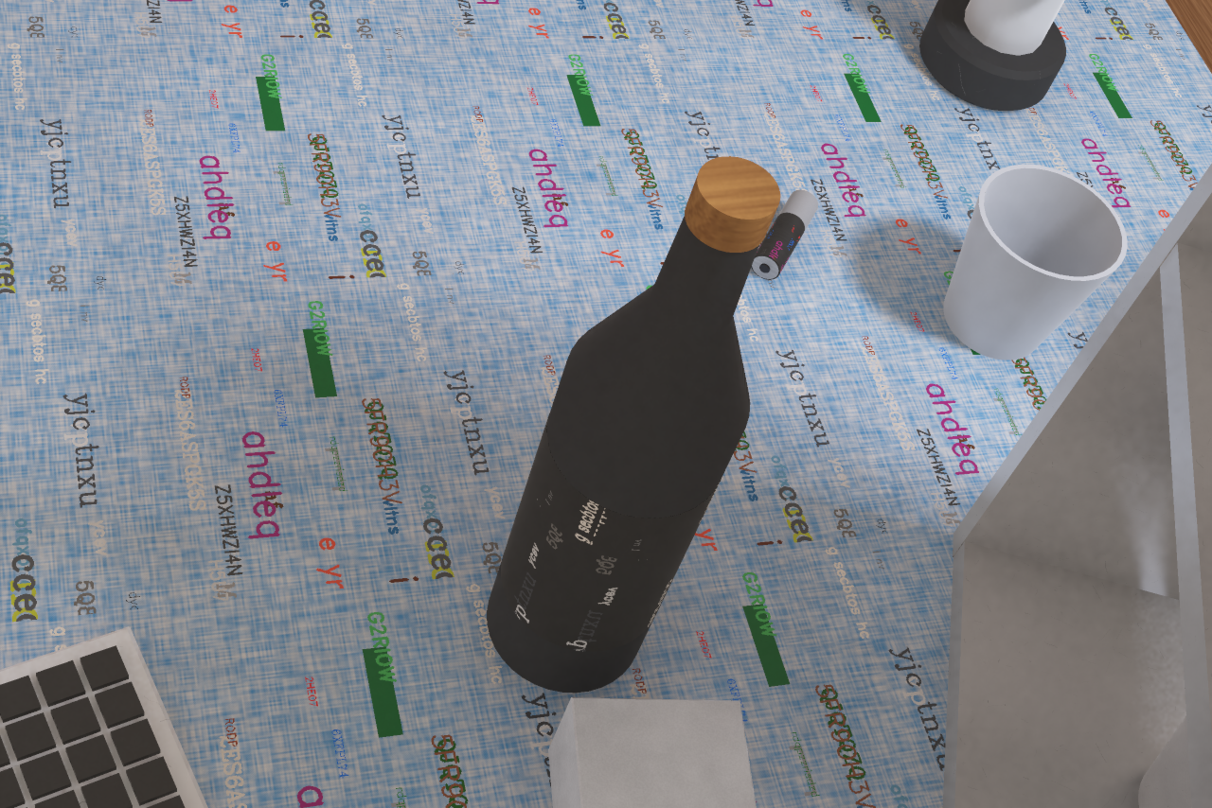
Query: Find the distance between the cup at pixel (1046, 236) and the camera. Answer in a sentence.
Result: Looking through the camera, the cup at pixel (1046, 236) is about 99.7 cm away.
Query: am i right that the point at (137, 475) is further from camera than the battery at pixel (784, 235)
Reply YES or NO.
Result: NO
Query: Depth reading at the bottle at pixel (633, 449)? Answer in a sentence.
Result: The bottle at pixel (633, 449) sits 65.3 cm from the camera.
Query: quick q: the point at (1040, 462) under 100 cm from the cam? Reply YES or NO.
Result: YES
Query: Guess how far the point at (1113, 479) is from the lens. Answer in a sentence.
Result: Looking through the camera, the point at (1113, 479) is about 82.9 cm away.
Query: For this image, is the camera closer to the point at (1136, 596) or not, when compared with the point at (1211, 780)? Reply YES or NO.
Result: NO
